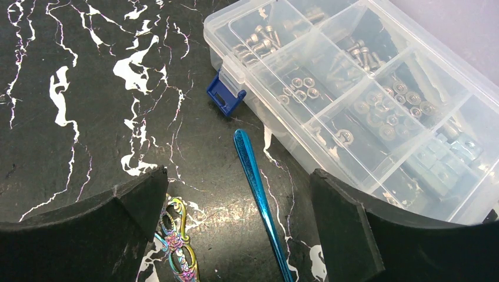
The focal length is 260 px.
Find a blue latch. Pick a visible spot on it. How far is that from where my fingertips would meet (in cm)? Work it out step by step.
Where the fingertips would meet: pixel (236, 173), depth ~ 14.9 cm
Blue latch: pixel (226, 94), depth ~ 18.1 cm
Ahead = object depth - fingertip depth = 18.1 - 14.9 = 3.2 cm
Right of the fingertips ~ -0.9 cm
Down from the fingertips ~ -5.3 cm
Total distance = sqrt(ahead**2 + right**2 + down**2) = sqrt(3.2**2 + (-0.9)**2 + (-5.3)**2) = 6.3 cm
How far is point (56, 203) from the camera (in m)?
0.157
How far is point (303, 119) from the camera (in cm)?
15.4
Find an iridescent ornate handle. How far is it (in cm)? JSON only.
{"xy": [176, 241], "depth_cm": 15.6}
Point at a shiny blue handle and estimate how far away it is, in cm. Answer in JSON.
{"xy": [259, 188], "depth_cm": 17.2}
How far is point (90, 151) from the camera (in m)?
0.172
